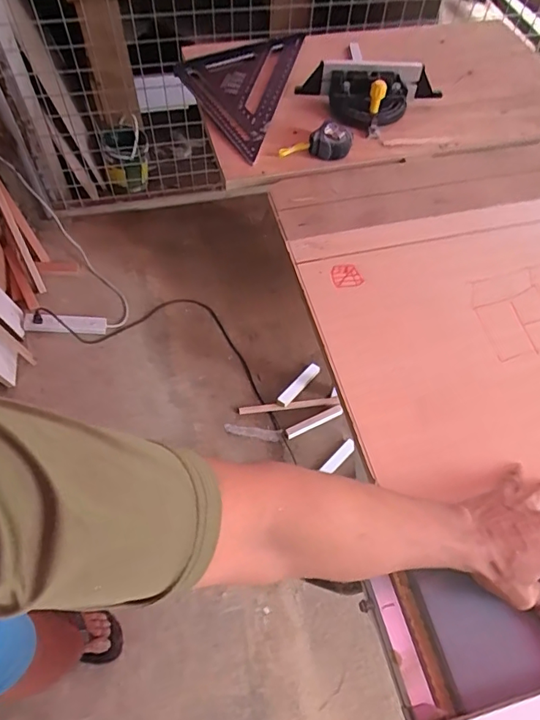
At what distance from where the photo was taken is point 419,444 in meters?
0.577

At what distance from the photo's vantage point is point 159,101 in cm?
152.0

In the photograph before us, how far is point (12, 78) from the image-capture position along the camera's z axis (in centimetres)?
123.5

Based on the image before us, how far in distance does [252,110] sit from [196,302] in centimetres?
86.2

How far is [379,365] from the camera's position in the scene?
63.2 cm

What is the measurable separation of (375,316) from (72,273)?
1226mm

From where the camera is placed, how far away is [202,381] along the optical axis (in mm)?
1538

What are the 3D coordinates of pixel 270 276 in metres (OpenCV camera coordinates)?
(0.001, -0.300, 1.757)

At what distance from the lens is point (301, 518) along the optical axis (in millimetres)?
302

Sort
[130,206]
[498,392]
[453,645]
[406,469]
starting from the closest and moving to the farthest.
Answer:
[453,645] → [406,469] → [498,392] → [130,206]

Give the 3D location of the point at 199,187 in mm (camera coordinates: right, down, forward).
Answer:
(-247, -602, 1709)

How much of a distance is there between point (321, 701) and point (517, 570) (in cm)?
93.5

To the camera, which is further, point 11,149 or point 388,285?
point 11,149

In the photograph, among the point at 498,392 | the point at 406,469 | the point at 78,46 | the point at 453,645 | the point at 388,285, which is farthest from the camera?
the point at 78,46

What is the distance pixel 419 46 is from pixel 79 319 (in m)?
1.156

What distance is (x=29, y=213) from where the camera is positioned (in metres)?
1.584

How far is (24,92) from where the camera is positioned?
1.289 m

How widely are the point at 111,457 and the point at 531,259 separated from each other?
71.0 cm

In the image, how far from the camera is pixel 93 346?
1.489 metres

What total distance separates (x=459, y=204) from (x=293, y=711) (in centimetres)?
113.9

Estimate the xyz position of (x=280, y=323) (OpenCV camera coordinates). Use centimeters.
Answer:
(3.4, -12.3, 165.4)

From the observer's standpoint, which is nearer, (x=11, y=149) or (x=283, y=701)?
(x=283, y=701)

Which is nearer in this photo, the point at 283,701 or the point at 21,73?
the point at 283,701
